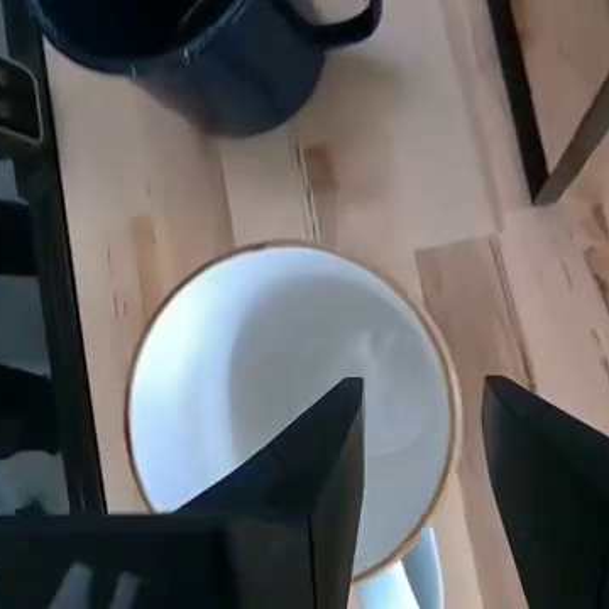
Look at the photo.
Question: How far to the side of the end effector does the black mug lie?
[a] 6.7 centimeters to the left
[b] 6.7 centimeters to the right
Answer: [a]

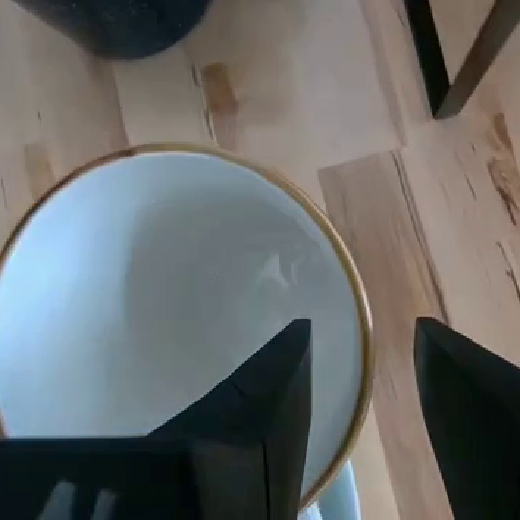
Question: How far to the side of the end effector does the black mug near (127, 25) lie?
[a] 9.6 centimeters to the right
[b] 9.6 centimeters to the left
Answer: [b]

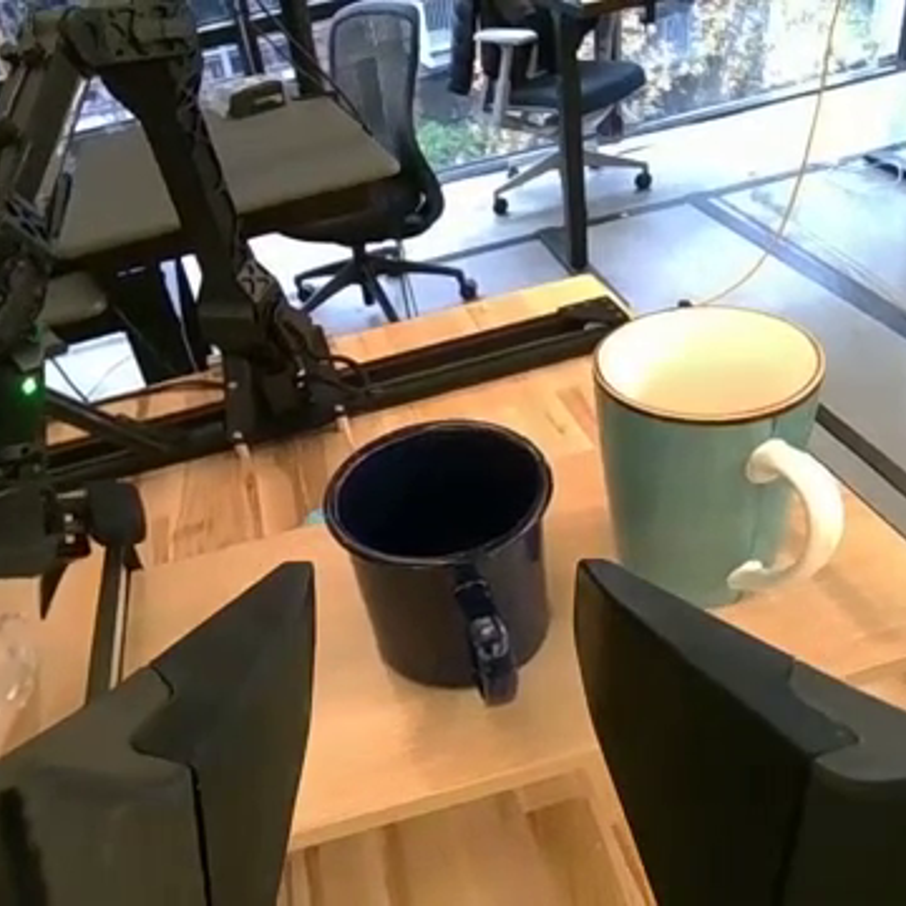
Question: How far to the side of the end effector does the teal mug near (705, 373) lie?
[a] 13.0 centimeters to the right
[b] 13.0 centimeters to the left
Answer: [a]

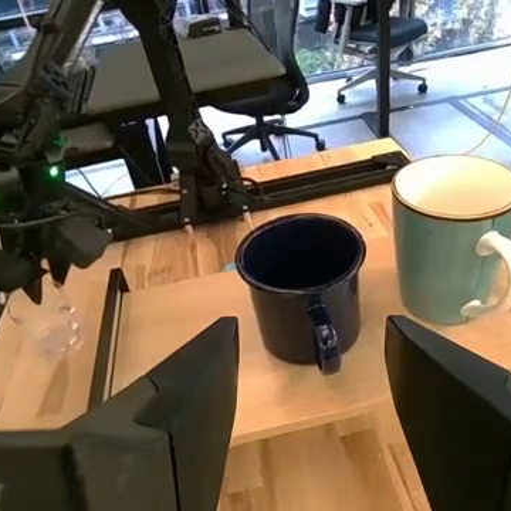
Question: How far to the side of the end effector does the teal mug near (459, 192) lie?
[a] 12.9 centimeters to the right
[b] 12.9 centimeters to the left
Answer: [a]

